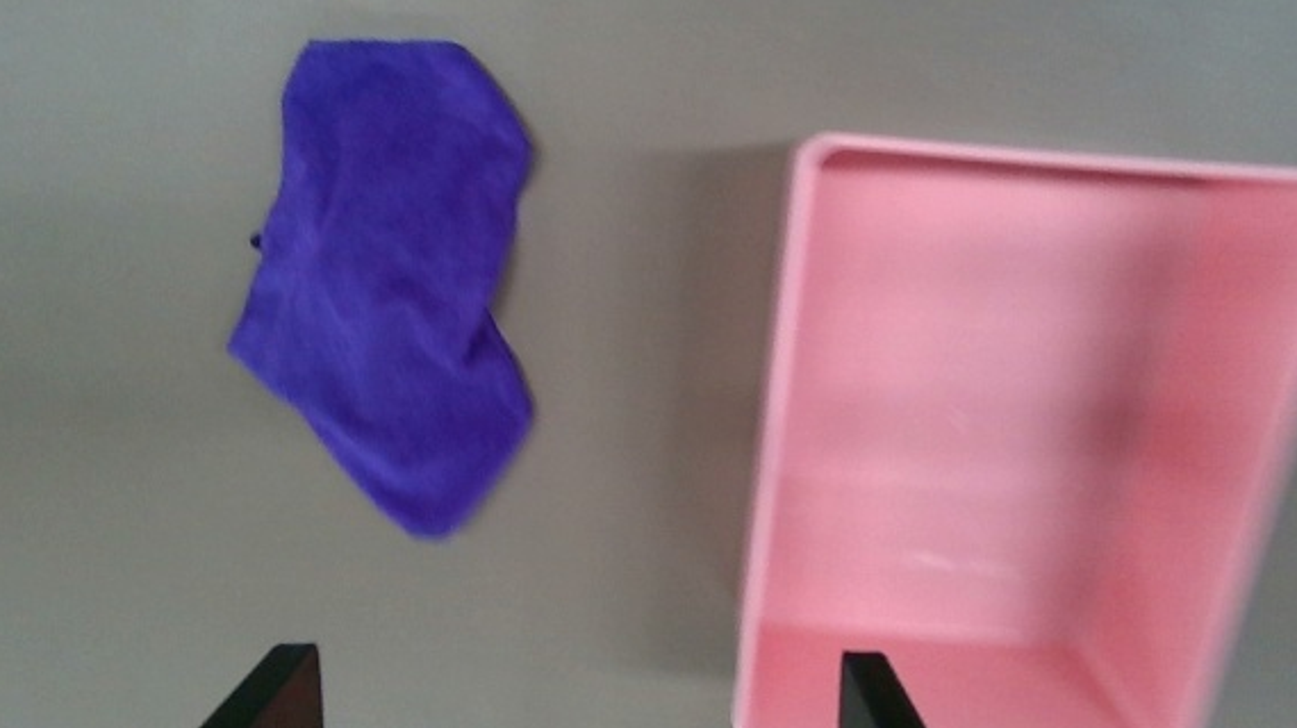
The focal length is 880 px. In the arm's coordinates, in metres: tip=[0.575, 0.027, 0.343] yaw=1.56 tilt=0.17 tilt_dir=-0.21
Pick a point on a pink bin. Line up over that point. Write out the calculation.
Pink bin: pixel (1047, 360)
Spot straight below the gripper: (642, 280)
Offset right in the picture ≈ 0.229 m
Offset up in the picture ≈ -0.046 m
Picture right, in the arm's axes = (cos(yaw), sin(yaw)) = (cos(1.56), sin(1.56)) = (0.011, 1.000)
Picture up, in the arm's axes = (-sin(yaw), cos(yaw)) = (-1.000, 0.011)
Move = offset right × picture right + offset up × picture up = 0.229 × (0.011, 1.000) + (-0.046) × (-1.000, 0.011) = (0.049, 0.228) m
Goal = tip + move = (0.575, 0.027) + (0.049, 0.228) = (0.624, 0.255) m
Distance to move = √(0.049² + 0.228²) = 0.233 m
Lined up to begin with (within 0.02 m)? 0.233 ≥ 0.02, so no
